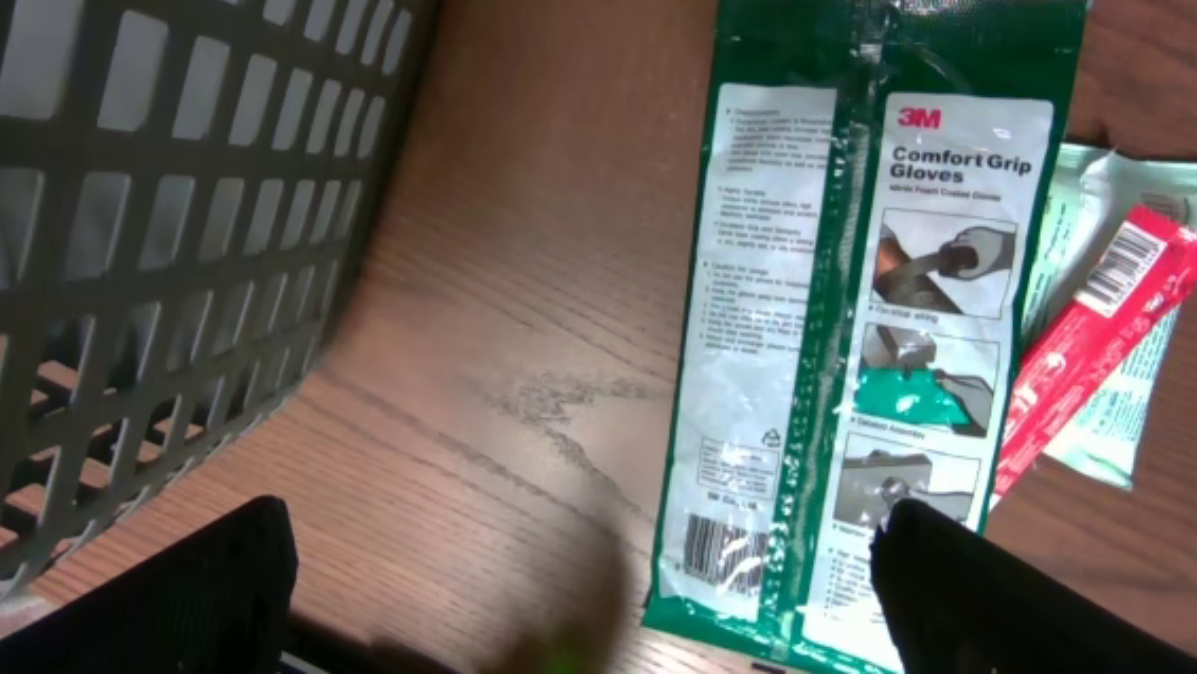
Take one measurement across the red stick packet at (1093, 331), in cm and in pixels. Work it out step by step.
Actual size ≈ 9.6 cm
Endpoints: (1005, 436), (1181, 227)
Apparent size = √((1181 - 1005)² + (436 - 227)²) = 273 px
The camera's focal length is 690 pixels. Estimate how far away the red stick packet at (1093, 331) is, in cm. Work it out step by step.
Depth = focal length × actual size / apparent size = 690 × 9.6 / 273 = 24.3 cm
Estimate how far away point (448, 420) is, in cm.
33.9
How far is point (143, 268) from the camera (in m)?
0.175
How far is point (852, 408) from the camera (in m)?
0.283
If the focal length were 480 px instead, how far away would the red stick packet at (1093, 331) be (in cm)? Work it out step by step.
Depth = focal length × actual size / apparent size = 480 × 9.6 / 273 = 16.9 cm
